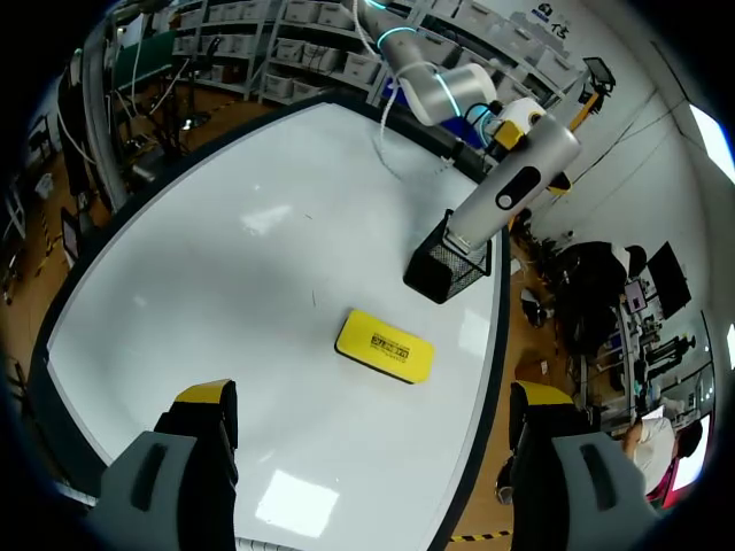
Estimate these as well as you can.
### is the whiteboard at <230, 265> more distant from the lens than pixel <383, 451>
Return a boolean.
True

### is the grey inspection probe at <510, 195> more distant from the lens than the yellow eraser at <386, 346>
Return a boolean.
False

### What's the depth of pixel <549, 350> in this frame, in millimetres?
Somewhere near 1592 mm.

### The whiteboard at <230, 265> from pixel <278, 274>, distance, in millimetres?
Roughly 63 mm in a straight line.

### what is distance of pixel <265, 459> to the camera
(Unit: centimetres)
Maybe 17.4 cm.

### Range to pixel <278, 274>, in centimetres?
Roughly 27.6 cm from the viewpoint.

